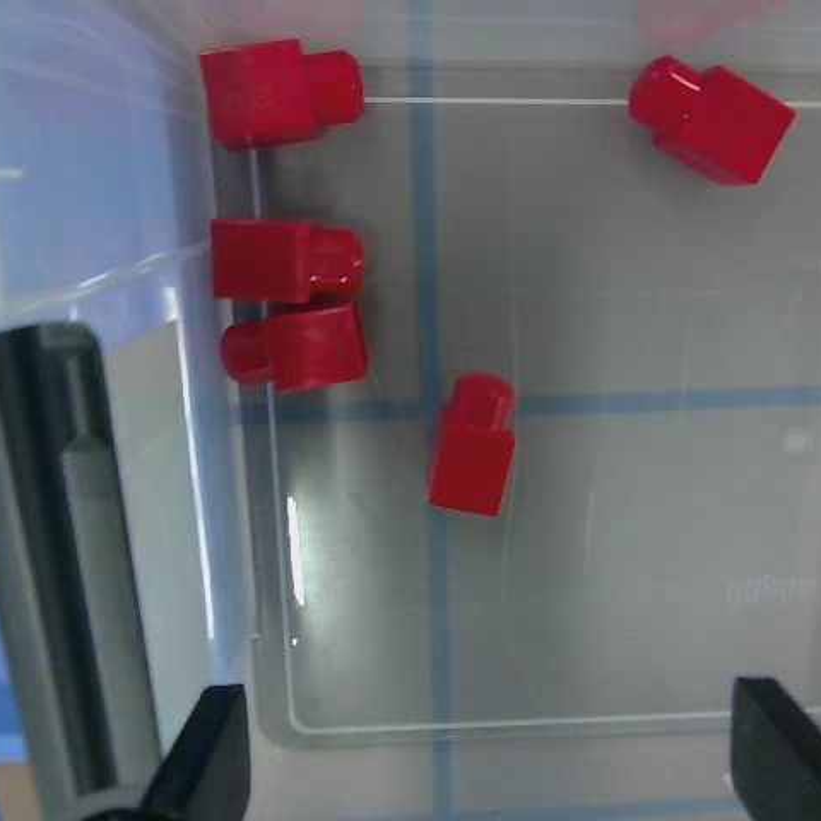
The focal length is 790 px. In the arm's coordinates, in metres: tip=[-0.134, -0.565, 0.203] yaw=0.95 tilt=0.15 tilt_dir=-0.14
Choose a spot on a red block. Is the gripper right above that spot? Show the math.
Red block: at (714, 120)
Spot straight below the gripper: (421, 428)
Gap right in the image ≈ 0.112 m
Gap up in the image ≈ 0.128 m
Image right, in the arm's axes = (cos(yaw), sin(yaw)) = (cos(0.95), sin(0.95)) = (0.582, 0.813)
Image up, in the arm's axes = (-sin(yaw), cos(yaw)) = (-0.813, 0.582)
Move = gap right × image right + gap up × image up = 0.112 × (0.582, 0.813) + 0.128 × (-0.813, 0.582) = (-0.039, 0.166) m
New position = tip + move = (-0.134, -0.565) + (-0.039, 0.166) = (-0.173, -0.399) m
Length of the move = √((-0.039)² + 0.166²) = 0.171 m
Lined up (within 0.02 m)? 0.171 ≥ 0.02, so no
